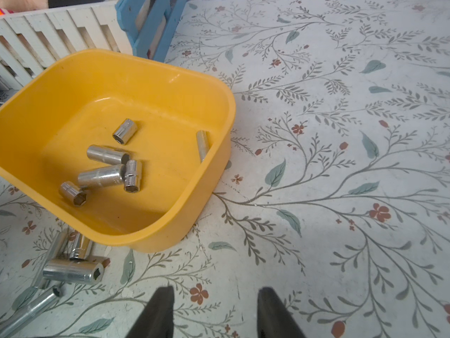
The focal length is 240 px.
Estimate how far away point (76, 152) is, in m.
0.29
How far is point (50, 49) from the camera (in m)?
0.33
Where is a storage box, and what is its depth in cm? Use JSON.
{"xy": [170, 216], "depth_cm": 15.7}
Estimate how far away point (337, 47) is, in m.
0.32
